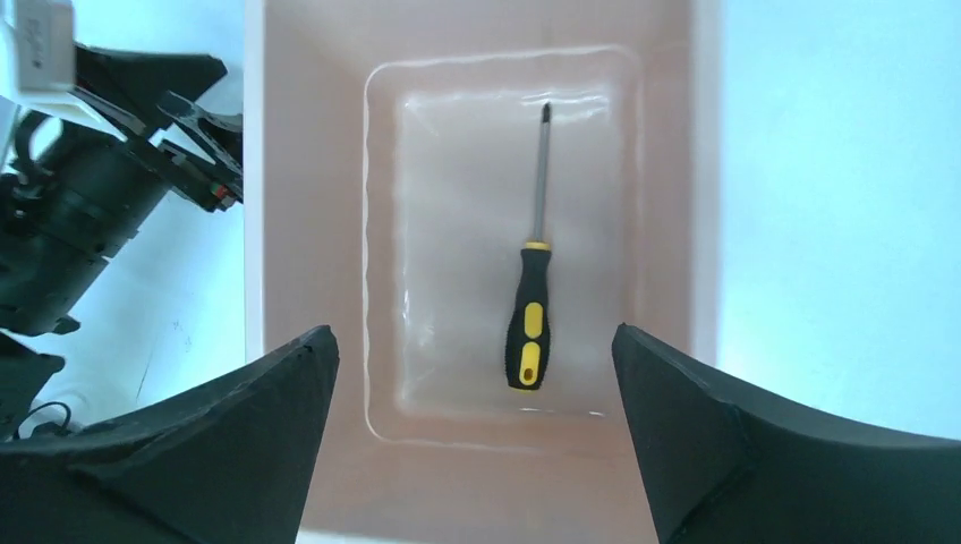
The lateral offset of the thin metal shaft at (545,112) from the gripper fingertips is 0.046 m to the right.
The lateral offset of the screwdriver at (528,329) from the gripper fingertips is 0.034 m to the right.
Depth-wise, along the approach, the thin metal shaft at (545,112) lies in front of the fingers by 0.221 m.
Moving straight along its axis, the tool tip reaches the level of the screwdriver after 0.104 m.
